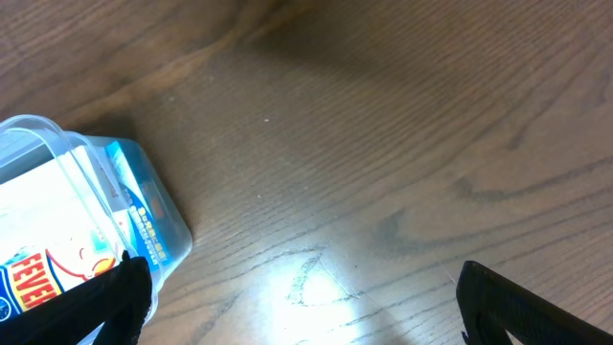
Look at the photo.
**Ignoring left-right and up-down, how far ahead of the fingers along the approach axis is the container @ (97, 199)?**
About 3.9 inches.

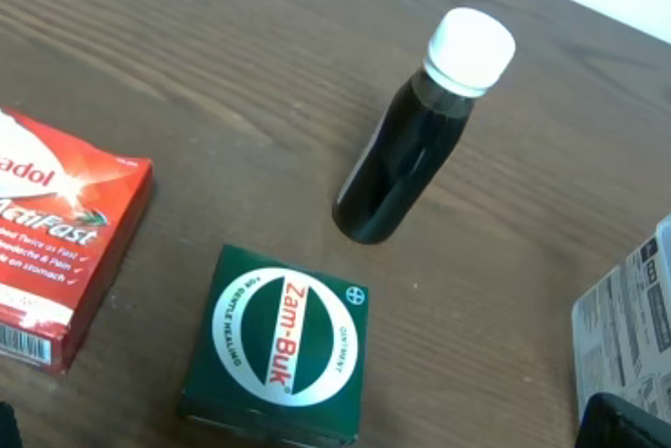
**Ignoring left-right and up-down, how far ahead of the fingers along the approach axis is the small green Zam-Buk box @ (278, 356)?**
About 3.8 inches.

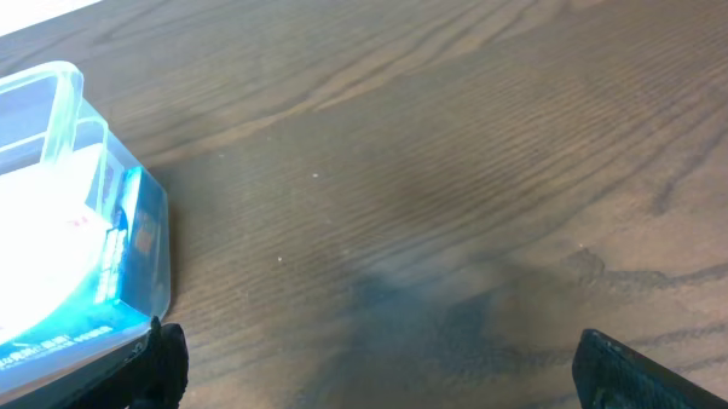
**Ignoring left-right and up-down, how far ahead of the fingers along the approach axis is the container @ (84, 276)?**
About 4.1 inches.

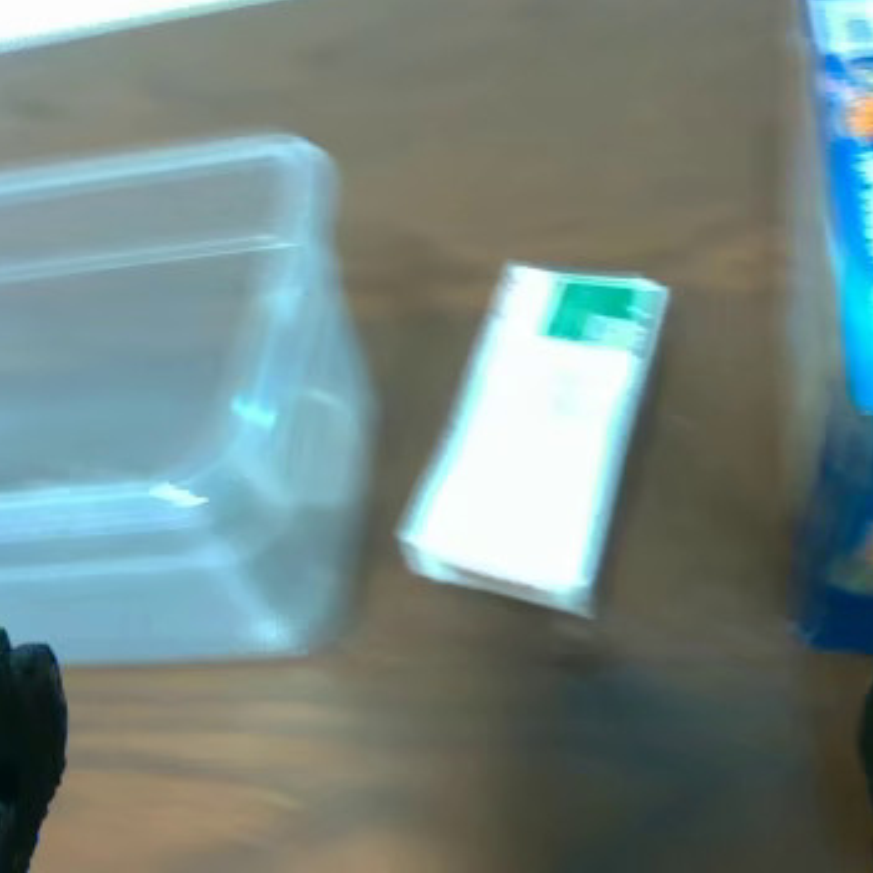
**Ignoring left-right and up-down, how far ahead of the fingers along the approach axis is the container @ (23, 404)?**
About 9.0 inches.

